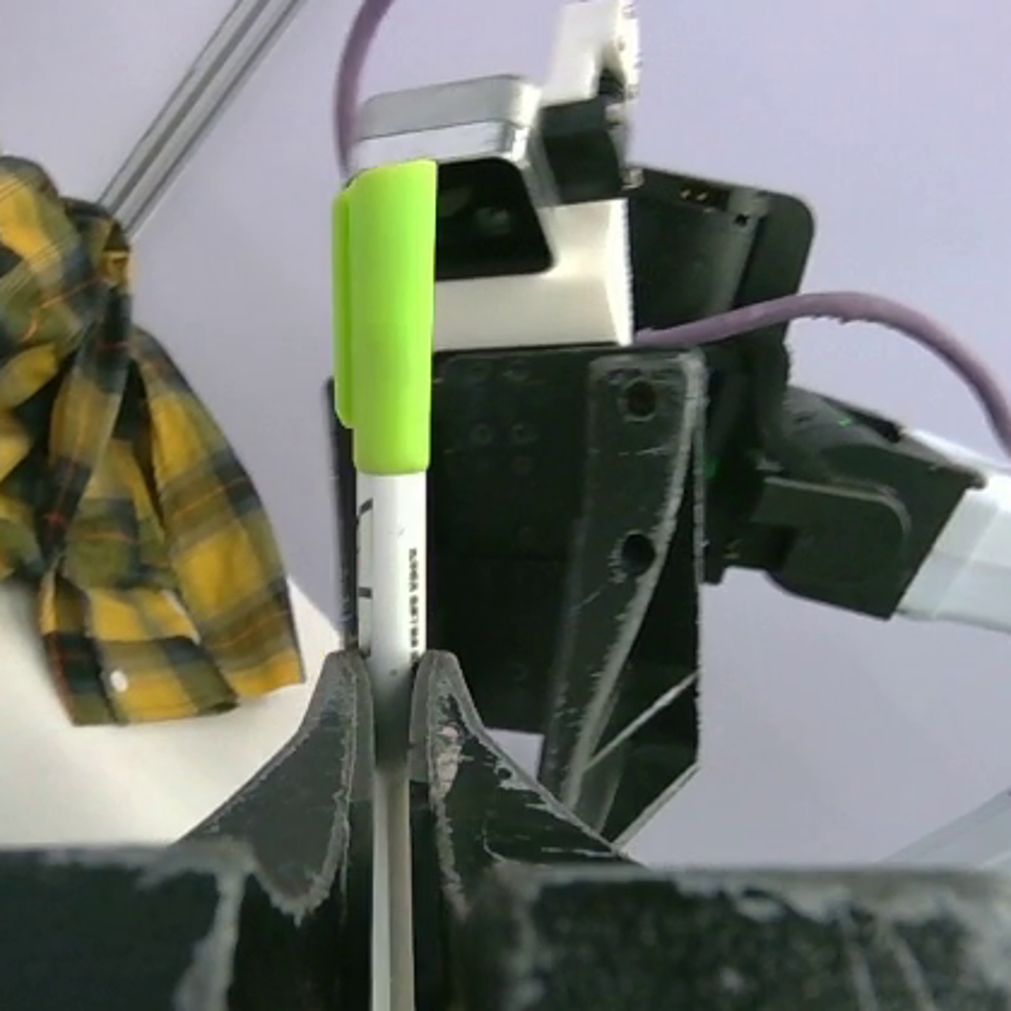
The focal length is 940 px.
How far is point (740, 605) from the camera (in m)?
0.744
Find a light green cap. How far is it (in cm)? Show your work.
Position in the image: (383, 215)
Edge pixels: (381, 475), (386, 167)
Span in pixels = √((386 - 381)² + (475 - 167)²) = 308 px
True span ≈ 4.2 cm
Depth = focal length · true span / span in pixels = 940 · 4.2 / 308 = 12.8 cm
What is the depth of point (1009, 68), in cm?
64.3
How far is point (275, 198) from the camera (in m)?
0.836
